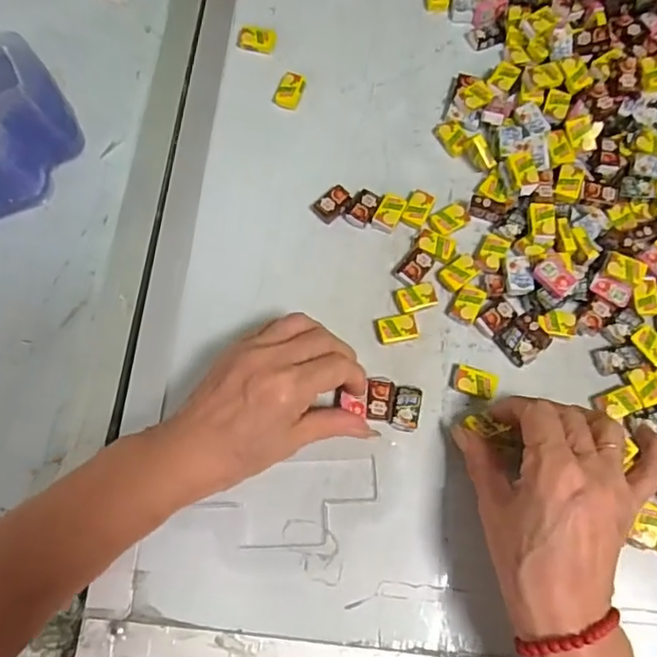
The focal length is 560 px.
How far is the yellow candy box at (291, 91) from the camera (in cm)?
42.7
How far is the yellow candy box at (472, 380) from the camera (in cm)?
36.1
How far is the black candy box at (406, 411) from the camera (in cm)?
35.7
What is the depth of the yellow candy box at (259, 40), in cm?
44.0
